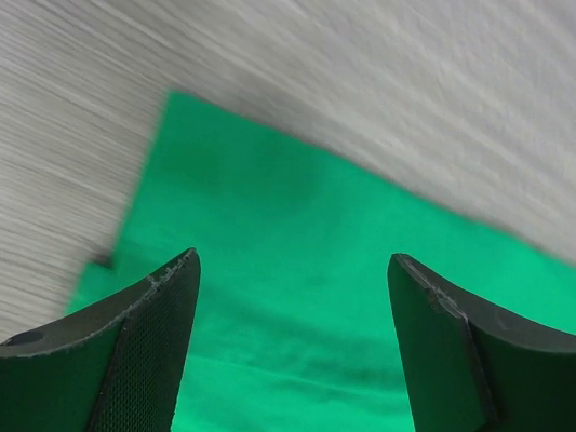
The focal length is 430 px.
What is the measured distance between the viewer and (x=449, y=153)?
21.3 centimetres

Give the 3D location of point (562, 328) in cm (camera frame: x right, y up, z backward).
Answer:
(17.9, -7.4, -26.7)

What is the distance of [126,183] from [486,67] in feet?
0.586

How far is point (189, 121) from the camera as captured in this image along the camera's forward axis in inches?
7.01

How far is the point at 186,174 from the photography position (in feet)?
0.601

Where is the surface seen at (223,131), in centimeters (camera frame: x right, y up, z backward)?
(-2.8, 3.6, -18.2)

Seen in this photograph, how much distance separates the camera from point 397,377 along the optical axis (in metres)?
0.241

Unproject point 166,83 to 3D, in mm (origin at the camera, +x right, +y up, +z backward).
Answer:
(-49, 53, -172)

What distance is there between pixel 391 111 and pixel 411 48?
30mm

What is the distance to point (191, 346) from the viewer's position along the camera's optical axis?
205 mm

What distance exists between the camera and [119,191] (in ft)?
0.586

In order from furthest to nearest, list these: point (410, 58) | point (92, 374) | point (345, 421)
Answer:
point (345, 421)
point (410, 58)
point (92, 374)

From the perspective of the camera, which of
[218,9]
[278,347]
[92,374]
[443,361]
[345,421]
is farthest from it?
[345,421]

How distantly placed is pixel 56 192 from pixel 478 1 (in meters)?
0.207

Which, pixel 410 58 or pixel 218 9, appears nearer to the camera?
pixel 218 9

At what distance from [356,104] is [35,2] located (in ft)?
0.430

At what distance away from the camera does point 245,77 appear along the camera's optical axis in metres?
0.179

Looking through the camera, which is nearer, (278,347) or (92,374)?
(92,374)

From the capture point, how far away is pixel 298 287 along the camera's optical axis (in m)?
0.211

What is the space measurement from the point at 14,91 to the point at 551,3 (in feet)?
0.811

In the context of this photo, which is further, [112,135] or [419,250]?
[419,250]

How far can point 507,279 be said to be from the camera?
24.3cm

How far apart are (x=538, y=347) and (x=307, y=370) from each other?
172mm
